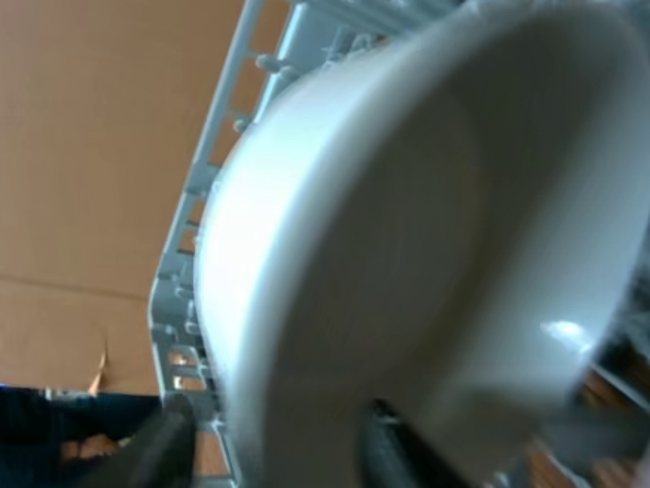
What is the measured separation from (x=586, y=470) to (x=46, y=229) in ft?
1.725

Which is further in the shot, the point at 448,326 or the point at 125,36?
the point at 125,36

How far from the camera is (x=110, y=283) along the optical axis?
56.3cm

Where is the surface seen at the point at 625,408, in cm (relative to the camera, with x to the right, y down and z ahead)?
(10.8, 6.0, 18.4)

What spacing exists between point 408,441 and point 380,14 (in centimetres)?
25.9

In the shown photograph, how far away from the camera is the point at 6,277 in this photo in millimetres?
508

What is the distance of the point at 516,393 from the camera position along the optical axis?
6.08 inches

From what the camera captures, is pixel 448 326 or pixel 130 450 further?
pixel 448 326

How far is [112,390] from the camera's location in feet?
2.021

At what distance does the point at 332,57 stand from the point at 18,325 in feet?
1.510

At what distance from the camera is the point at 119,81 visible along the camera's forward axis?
19.03 inches

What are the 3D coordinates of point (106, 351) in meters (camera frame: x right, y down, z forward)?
(-0.280, 0.138, 0.593)

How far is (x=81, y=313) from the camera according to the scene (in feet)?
1.837

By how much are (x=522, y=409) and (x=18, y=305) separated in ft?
1.828

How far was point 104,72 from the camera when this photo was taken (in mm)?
475

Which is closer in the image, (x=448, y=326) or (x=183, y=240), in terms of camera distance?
(x=448, y=326)

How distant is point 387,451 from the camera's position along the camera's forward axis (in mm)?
75
